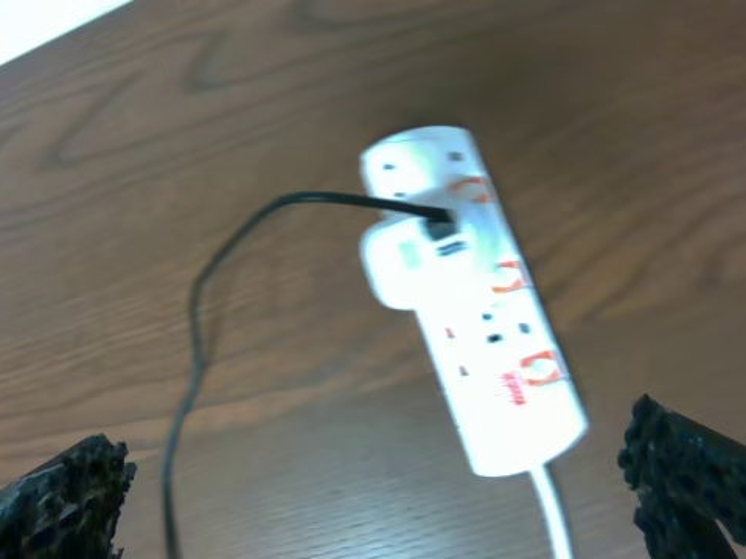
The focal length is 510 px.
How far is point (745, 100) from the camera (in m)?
0.300
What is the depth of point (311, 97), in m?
0.364
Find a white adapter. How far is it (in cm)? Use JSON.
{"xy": [445, 274], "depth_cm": 26.6}
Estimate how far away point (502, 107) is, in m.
0.332
